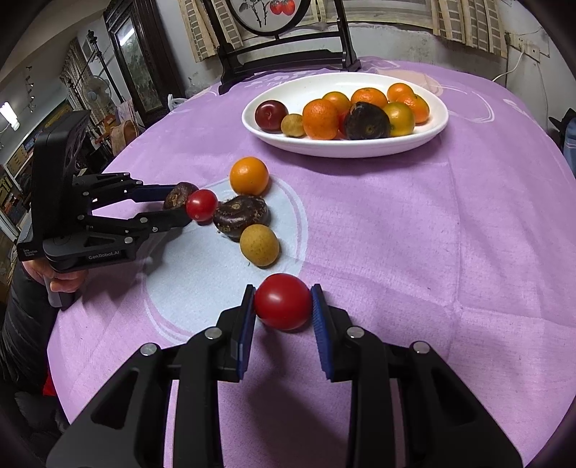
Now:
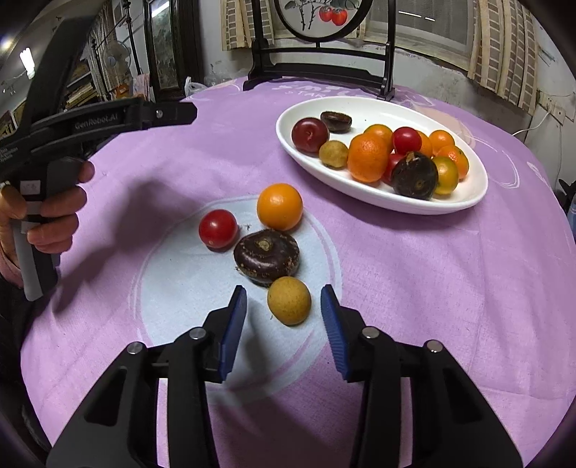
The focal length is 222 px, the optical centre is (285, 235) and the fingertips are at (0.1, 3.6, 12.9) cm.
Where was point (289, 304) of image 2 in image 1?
[254, 243]
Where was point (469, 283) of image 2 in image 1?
[439, 206]
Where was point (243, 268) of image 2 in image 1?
[220, 227]
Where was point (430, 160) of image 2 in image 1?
[374, 105]
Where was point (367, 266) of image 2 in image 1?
[329, 207]
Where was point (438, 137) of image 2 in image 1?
[395, 90]
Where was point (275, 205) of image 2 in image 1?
[242, 173]
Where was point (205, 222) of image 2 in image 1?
[189, 201]
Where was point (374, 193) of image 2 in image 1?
[327, 144]
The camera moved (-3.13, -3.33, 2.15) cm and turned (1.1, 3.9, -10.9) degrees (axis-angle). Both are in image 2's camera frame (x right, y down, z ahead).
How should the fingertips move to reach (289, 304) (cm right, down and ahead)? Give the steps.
Match in image 1: (254, 243)
Lens distortion: small
With the camera's turn undone = (254, 243) rotated by (-1.1, -3.9, 10.9) degrees = (237, 240)
Shift in y = 240 − 304 = -64 px
Pixels from centre = 240 − 235 = 5 px
Depth = (focal length × move down − pixels from centre × move ahead) / shift = (222 × (-3.33) − 5 × 2.15) / (-64) = (-739.26 − 10.75) / (-64) = -750.01 / (-64) = 11.7 cm
Right of the camera ≈ 0.2 cm
Down from the camera ≈ 3.8 cm
From the fingertips = (right, down, depth) − fingertips = (0.2, 3.8, 11.7) − (0.1, 3.6, 12.9) = (0.1, 0.2, -1.2) cm
Between the fingers? yes
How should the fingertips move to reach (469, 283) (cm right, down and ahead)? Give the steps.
Match in image 1: (439, 206)
Lens distortion: too large to triangulate
Depth ≈ 12.2 cm
Right of the camera ≈ 14.0 cm
Down from the camera ≈ 3.7 cm
From the fingertips = (right, down, depth) − fingertips = (14.0, 3.7, 12.2) − (0.1, 3.6, 12.9) = (13.9, 0.1, -0.7) cm
Between the fingers? no
